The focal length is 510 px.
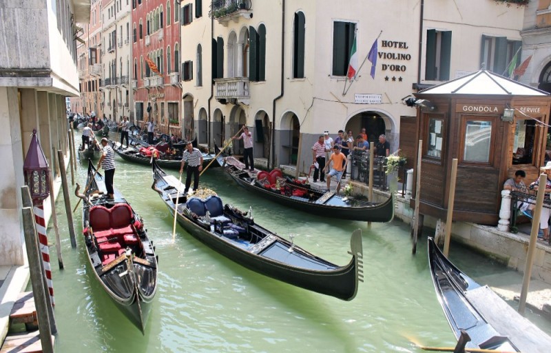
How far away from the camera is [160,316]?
17.8ft

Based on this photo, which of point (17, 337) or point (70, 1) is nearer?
point (17, 337)

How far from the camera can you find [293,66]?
42.1 ft

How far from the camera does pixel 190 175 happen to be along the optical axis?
33.7 ft

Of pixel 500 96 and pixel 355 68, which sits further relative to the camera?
pixel 355 68

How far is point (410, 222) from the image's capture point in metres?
8.74

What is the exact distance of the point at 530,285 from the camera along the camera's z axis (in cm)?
578

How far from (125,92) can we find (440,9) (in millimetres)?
24092

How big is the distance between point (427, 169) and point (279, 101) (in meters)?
6.60

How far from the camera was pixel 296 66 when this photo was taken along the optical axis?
1280cm

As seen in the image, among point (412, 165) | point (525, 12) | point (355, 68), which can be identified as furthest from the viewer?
point (525, 12)

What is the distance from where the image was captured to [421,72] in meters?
12.8

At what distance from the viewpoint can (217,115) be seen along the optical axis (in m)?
18.6

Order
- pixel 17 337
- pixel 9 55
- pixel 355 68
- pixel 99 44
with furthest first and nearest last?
pixel 99 44 > pixel 355 68 > pixel 9 55 > pixel 17 337

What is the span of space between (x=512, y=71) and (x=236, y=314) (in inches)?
371

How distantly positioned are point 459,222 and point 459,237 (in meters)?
0.23

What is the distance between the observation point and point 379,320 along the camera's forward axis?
5.38 metres

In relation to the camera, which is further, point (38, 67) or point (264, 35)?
point (264, 35)

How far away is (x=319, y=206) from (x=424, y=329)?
167 inches

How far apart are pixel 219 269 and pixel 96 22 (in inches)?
1496

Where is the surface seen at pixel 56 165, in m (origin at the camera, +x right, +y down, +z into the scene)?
(-5.36, -0.28, 12.41)

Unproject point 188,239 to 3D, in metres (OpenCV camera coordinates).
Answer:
(-1.41, 1.02, 8.19)

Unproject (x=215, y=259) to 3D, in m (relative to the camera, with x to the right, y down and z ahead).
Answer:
(-0.85, 1.19, 7.23)
